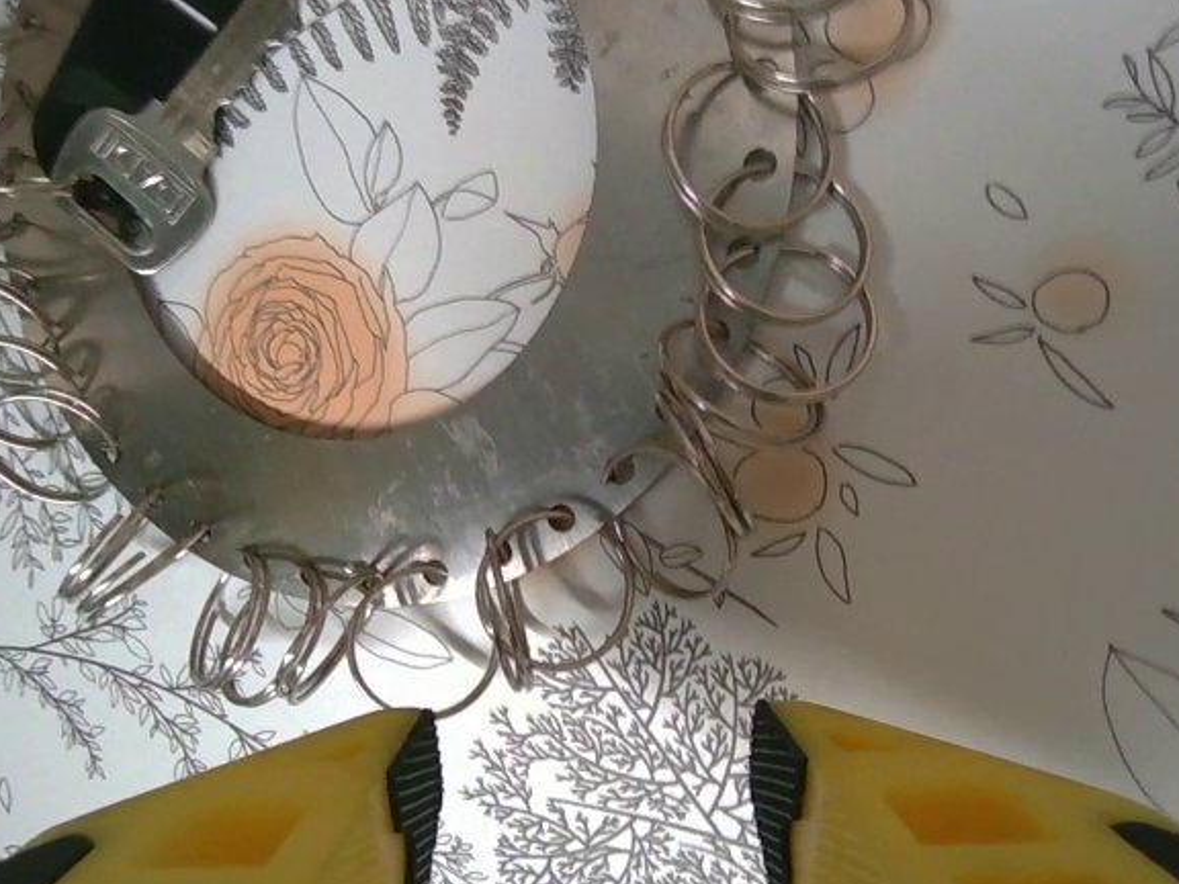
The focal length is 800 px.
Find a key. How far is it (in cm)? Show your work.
Position in the image: (132, 170)
Edges: (89, 228), (294, 24)
Span in pixels = sqrt((294 - 89)^2 + (228 - 24)^2) = 289 px
Real span ≈ 5.0 cm
Depth = focal length * real span / span in pixels = 800 * 5.0 / 289 = 13.8 cm
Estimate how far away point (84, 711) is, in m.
0.151
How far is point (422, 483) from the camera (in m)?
0.126
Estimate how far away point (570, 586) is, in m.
0.120
